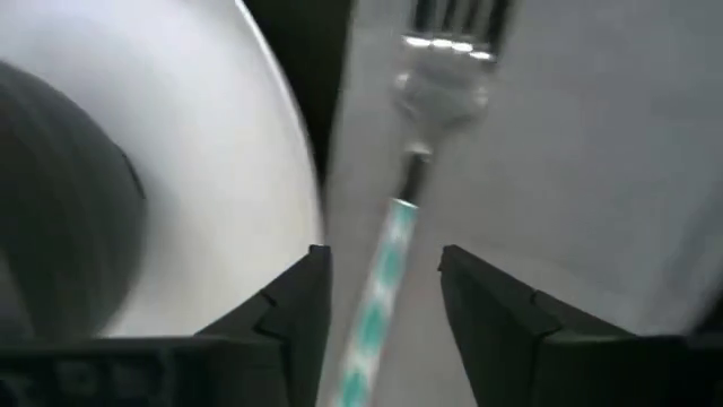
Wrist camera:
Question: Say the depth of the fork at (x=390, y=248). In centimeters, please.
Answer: approx. 14.8 centimeters

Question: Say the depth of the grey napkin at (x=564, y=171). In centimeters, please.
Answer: approx. 11.7 centimeters

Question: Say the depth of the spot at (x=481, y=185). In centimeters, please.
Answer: approx. 12.8 centimeters

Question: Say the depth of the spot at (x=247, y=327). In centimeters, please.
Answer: approx. 6.1 centimeters

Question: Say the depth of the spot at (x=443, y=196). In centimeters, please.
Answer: approx. 13.4 centimeters

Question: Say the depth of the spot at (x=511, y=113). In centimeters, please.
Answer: approx. 11.8 centimeters

